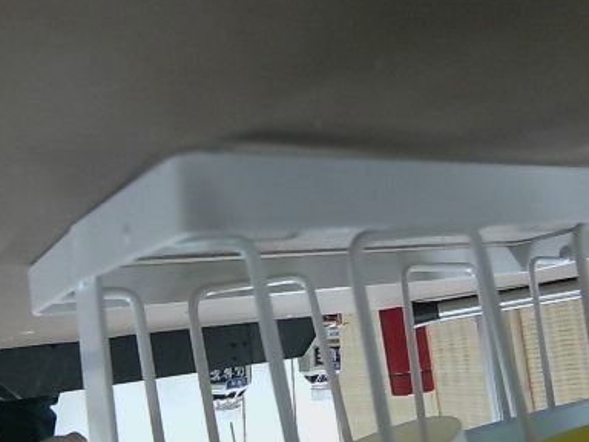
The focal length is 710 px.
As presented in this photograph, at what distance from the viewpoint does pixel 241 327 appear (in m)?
0.803

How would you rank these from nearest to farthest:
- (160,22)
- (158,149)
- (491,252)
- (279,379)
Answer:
(160,22) < (158,149) < (279,379) < (491,252)

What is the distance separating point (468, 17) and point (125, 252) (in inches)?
3.33

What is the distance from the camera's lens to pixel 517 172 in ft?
0.527

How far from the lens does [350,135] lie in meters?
0.126

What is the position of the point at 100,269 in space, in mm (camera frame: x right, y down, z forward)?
(-41, 10, 156)

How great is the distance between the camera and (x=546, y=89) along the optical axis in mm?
113

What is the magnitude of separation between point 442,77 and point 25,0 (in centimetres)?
5.7

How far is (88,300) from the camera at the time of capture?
0.558ft

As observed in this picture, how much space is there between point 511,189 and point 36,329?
399 millimetres

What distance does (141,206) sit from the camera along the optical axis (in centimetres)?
13.3

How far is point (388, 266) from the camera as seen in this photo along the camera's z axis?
29.3 centimetres

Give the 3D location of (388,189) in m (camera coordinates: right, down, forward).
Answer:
(0.019, -0.006, 0.140)

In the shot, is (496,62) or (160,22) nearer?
(160,22)

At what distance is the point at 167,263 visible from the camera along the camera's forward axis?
0.818ft

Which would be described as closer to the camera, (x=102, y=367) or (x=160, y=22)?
(x=160, y=22)

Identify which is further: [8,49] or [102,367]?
[102,367]

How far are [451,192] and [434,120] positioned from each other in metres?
0.030

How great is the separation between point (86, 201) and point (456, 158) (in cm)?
7.9

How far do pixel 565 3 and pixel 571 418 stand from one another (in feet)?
0.767

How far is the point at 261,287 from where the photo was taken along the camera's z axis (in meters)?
0.151

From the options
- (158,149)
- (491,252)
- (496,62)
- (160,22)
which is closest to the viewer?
(160,22)

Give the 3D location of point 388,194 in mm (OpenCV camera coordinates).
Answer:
(19, -5, 140)
